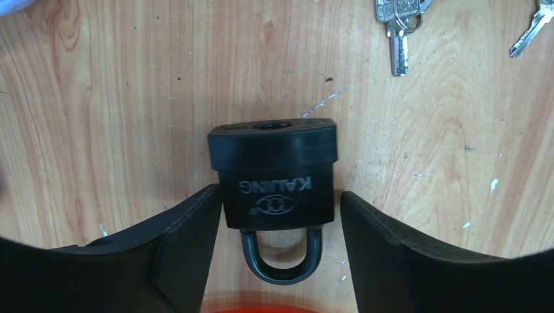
If a cursor that belongs on the key @ (537, 25) sat on the black padlock instead, which way would it be off, left or right?

left

From the camera's view, does putting your hand on the left side of the key @ (537, 25) and pushing move the key @ (537, 25) toward the black padlock?

no

